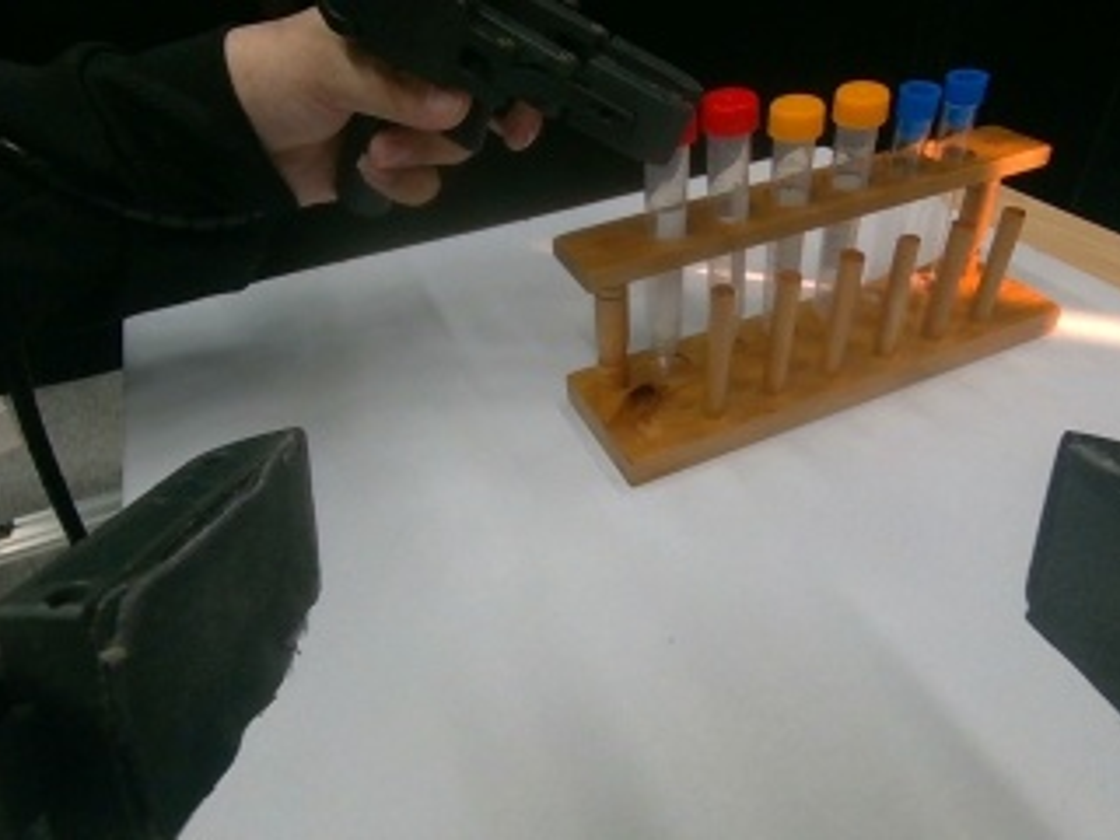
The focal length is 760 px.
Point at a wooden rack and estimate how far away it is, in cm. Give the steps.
Position in the image: (778, 369)
Endpoints: (596, 359), (1009, 254)
Size in the image = √((1009 - 596)² + (359 - 254)²) = 426 px
Physical size ≈ 19.2 cm
Depth = focal length × physical size / size in the image = 760 × 19.2 / 426 = 34.3 cm
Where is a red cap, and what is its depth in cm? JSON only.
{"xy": [733, 103], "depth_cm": 28.2}
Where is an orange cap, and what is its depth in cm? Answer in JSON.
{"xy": [859, 99], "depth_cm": 30.1}
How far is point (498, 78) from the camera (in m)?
0.247
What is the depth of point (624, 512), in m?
0.302
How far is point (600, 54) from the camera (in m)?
0.272
